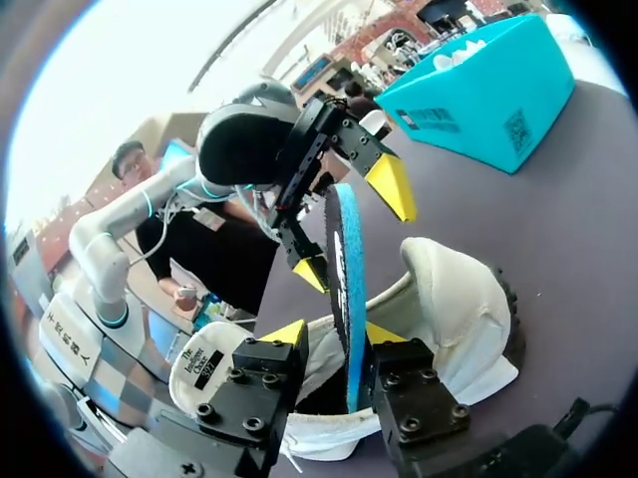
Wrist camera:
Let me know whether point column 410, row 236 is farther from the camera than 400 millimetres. No
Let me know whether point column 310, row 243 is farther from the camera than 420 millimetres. No
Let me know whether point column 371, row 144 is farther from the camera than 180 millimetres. No
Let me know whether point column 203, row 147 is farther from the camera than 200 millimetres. No
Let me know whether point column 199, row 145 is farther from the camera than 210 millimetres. No
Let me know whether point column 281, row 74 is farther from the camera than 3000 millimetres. Yes
